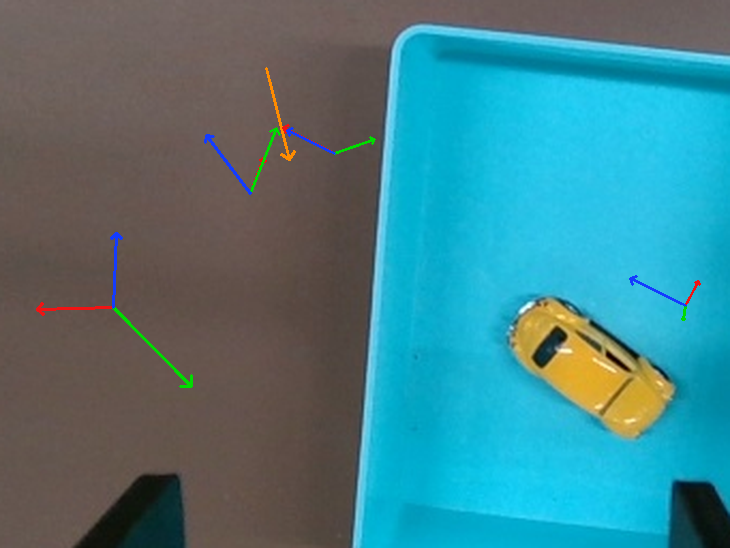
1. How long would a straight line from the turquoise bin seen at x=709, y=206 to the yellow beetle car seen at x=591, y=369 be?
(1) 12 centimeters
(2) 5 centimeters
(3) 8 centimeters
1
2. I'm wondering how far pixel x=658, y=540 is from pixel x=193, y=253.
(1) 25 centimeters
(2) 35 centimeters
2
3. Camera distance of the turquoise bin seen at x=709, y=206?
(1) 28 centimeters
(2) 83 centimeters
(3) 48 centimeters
3
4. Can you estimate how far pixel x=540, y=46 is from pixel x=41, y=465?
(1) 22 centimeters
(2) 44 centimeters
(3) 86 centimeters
2
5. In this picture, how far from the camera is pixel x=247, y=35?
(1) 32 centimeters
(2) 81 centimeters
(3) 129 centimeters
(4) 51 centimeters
4
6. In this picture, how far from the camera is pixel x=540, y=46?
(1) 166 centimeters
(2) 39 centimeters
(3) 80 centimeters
2
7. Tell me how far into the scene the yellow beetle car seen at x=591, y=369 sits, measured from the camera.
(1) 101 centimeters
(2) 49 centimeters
2
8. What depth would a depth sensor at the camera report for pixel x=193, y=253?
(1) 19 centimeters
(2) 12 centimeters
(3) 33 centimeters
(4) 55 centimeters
4
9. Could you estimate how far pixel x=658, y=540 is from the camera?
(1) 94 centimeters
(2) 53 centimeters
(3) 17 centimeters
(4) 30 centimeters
2
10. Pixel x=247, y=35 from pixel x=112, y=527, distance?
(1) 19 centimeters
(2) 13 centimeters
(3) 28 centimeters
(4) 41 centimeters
4
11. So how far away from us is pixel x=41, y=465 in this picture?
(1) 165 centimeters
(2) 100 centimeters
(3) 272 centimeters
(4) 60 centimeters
4
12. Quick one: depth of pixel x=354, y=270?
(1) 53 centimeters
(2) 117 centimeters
1
